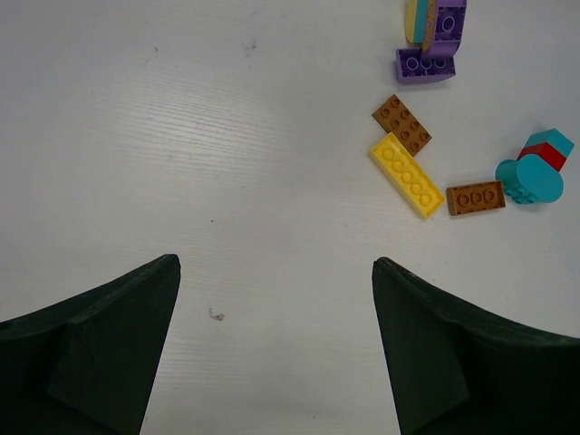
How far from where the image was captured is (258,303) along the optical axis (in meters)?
0.35

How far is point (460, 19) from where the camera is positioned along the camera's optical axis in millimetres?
337

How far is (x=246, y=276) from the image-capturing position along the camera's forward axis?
0.35 m

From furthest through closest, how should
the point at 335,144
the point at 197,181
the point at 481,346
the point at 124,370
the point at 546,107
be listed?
the point at 546,107, the point at 335,144, the point at 197,181, the point at 124,370, the point at 481,346

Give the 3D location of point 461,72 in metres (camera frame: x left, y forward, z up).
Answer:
(-0.199, 0.397, 0.170)

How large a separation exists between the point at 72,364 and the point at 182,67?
33.0cm

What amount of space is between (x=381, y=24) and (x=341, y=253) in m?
0.25

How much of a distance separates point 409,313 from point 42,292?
0.34m

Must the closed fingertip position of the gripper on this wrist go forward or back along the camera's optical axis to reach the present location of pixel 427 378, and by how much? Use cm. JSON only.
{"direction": "back", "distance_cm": 5.8}

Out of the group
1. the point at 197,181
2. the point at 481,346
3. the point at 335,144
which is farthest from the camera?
the point at 335,144

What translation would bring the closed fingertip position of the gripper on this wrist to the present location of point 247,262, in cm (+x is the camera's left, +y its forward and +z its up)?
(3.3, 20.3, -2.2)

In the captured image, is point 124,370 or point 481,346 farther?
point 124,370

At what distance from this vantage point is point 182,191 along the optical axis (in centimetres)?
34.3

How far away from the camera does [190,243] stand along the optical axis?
34.4 cm

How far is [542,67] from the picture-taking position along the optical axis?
41.5 centimetres

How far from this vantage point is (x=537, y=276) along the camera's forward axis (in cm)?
40.8

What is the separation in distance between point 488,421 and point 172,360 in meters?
0.32

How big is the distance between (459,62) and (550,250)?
0.801 feet

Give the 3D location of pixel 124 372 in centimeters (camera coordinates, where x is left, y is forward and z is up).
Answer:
(4.7, 10.1, -4.3)

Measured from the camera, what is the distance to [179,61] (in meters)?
0.34

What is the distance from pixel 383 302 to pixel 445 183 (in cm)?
30.2

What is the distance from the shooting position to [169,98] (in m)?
0.34

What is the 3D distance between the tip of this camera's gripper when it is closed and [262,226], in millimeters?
207

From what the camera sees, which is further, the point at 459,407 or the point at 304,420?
the point at 304,420

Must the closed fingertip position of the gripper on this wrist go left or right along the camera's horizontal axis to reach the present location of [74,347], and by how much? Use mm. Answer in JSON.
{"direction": "left", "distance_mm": 41}

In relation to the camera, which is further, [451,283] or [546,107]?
[546,107]

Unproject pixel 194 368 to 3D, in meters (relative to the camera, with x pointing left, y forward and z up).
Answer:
(0.089, 0.342, -0.141)
